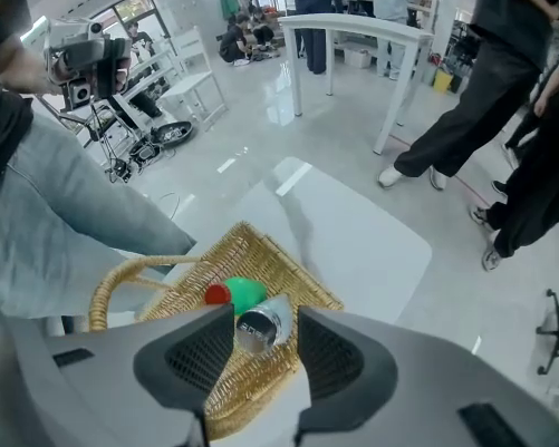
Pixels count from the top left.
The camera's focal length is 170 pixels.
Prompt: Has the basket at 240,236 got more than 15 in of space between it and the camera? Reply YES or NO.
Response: NO

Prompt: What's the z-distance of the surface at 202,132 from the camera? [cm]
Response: 140.1 cm

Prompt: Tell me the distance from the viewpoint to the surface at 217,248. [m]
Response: 0.194 m

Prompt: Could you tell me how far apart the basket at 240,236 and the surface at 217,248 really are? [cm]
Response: 3.2 cm

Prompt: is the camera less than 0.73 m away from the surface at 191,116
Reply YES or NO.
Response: NO

